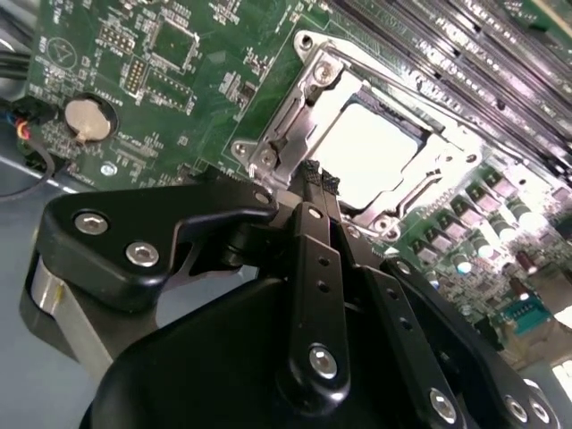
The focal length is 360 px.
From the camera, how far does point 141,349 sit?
58 millimetres

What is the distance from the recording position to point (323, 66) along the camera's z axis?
140 millimetres

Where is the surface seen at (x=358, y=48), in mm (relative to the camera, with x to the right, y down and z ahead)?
(30, -65, 140)

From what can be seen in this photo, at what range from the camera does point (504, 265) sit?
0.205 metres

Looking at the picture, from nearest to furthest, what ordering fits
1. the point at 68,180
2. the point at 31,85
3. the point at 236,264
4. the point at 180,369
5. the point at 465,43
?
the point at 180,369 < the point at 236,264 < the point at 465,43 < the point at 31,85 < the point at 68,180

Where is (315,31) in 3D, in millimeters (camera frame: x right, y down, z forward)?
(12, -71, 139)

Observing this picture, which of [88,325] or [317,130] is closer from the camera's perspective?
[88,325]

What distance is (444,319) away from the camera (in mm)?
98

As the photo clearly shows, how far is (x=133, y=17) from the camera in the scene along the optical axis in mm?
139

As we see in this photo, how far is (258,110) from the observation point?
15.9 centimetres

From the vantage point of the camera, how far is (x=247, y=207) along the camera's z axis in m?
0.104

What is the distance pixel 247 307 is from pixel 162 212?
1.22 inches

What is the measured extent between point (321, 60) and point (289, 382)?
12.1cm

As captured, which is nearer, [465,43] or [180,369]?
[180,369]

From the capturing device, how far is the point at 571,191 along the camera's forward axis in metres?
0.175

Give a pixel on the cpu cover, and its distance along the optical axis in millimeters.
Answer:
(299, 107), 151 millimeters

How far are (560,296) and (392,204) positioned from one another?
0.108 m

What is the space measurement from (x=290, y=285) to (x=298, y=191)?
70mm
